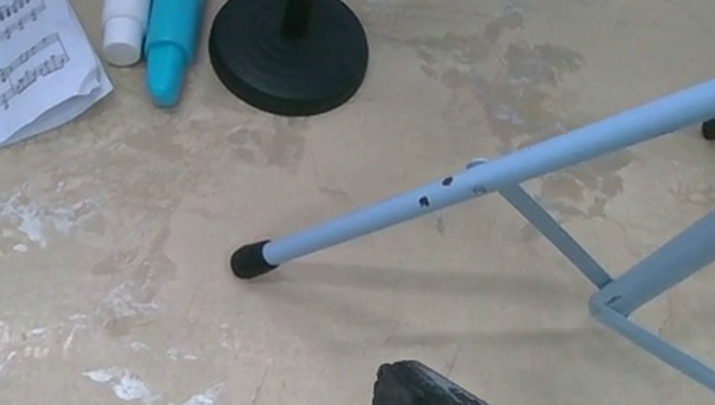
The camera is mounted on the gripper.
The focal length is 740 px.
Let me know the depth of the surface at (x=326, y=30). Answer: About 51.7 cm
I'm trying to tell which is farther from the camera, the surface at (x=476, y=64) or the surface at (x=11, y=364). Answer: The surface at (x=476, y=64)
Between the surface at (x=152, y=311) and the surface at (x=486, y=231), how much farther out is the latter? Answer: About 8.5 cm
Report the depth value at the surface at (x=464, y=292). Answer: About 46.1 cm
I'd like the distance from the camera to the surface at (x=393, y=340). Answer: About 43.3 cm
